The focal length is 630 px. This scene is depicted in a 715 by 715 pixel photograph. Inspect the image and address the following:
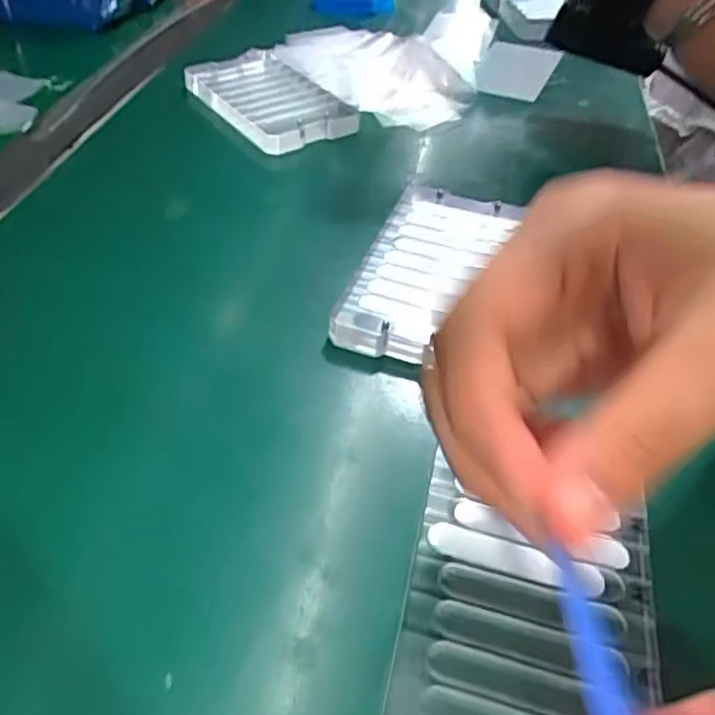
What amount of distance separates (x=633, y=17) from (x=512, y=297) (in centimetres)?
36.3

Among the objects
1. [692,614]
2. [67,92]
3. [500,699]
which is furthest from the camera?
[67,92]

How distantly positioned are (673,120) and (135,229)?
0.479 metres

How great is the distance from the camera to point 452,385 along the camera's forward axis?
140 mm

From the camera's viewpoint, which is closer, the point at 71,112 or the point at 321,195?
the point at 321,195

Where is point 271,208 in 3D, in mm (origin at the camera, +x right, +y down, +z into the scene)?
(-48, -82, 346)

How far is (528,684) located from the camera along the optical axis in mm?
168

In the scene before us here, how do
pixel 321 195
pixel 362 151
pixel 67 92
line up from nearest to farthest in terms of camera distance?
pixel 321 195
pixel 362 151
pixel 67 92

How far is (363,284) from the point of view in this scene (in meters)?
0.284

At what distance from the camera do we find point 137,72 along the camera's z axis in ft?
1.508

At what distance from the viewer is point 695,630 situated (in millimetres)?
185

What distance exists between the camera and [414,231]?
1.020ft

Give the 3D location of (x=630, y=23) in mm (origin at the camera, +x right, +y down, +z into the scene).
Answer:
(168, -207, 417)

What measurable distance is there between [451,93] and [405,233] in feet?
0.643

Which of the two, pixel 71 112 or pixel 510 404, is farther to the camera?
pixel 71 112

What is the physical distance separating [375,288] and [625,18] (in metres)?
0.270

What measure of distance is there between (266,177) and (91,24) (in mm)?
291

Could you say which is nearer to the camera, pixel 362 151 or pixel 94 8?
pixel 362 151

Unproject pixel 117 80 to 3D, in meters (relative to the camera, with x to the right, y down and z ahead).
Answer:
(-0.173, -0.199, 0.443)

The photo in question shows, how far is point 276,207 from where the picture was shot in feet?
1.139

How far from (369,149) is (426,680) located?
0.320 m

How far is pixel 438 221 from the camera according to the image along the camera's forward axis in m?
0.319

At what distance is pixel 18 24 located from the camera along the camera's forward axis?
0.528 metres
